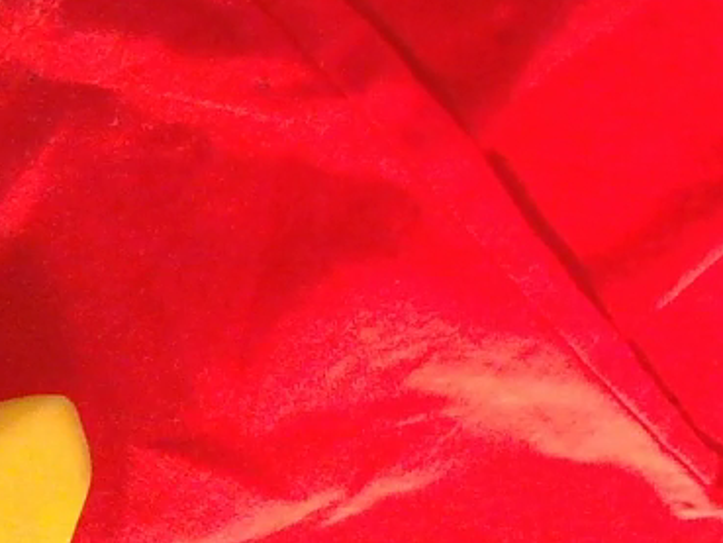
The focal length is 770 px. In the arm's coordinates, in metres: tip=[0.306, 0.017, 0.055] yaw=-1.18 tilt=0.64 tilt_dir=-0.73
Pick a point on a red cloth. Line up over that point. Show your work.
Red cloth: pixel (471, 110)
Where the gripper would land: (348, 345)
Error right in the image ≈ 0.024 m
Error up in the image ≈ 0.035 m
Image right, in the arm's axes = (cos(yaw), sin(yaw)) = (cos(-1.18), sin(-1.18)) = (0.381, -0.925)
Image up, in the arm's axes = (-sin(yaw), cos(yaw)) = (0.925, 0.381)
Move = error right · image right + error up · image up = 0.024 · (0.381, -0.925) + 0.035 · (0.925, 0.381) = (0.042, -0.009) m
Target = tip + move = (0.306, 0.017) + (0.042, -0.009) = (0.348, 0.008) m
Distance to move = √(0.042² + (-0.009)²) = 0.043 m
Lined up already (within 0.02 m)? 0.043 ≥ 0.02, so no
